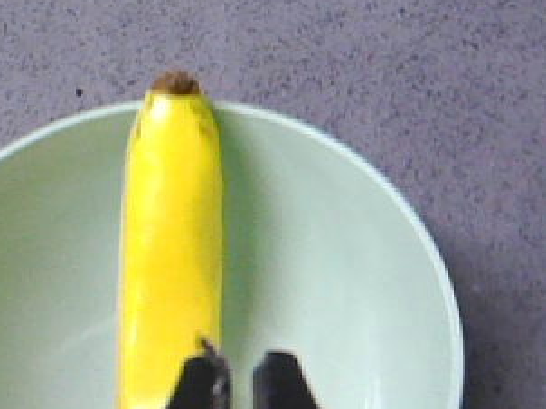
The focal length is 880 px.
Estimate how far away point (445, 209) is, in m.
0.42
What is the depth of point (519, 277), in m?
0.40
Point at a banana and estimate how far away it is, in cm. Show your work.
Position in the image: (174, 181)
Endpoints: (119, 271), (220, 275)
Span in the image = sqrt((220 - 119)**2 + (275 - 271)**2) = 101 px
Real span ~ 3.8 cm
Depth = focal length * real span / span in the image = 880 * 3.8 / 101 = 33.1 cm
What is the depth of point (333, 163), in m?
0.33
